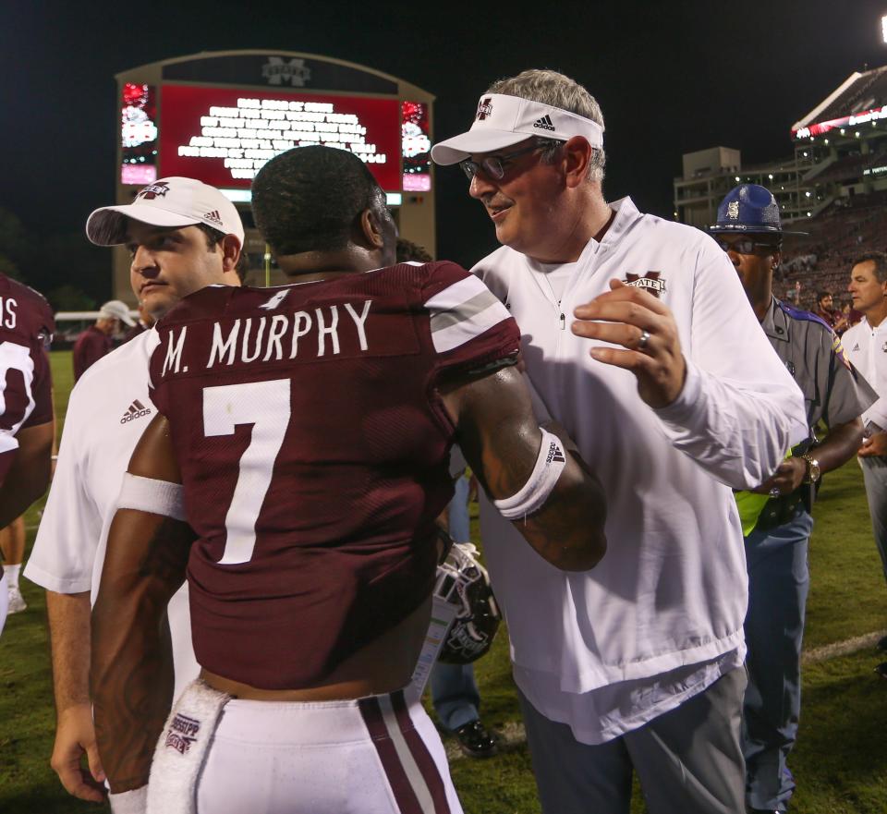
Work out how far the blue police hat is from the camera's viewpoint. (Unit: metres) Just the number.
3.00
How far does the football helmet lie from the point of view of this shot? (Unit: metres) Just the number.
1.86
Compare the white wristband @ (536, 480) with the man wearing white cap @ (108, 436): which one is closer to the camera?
white wristband
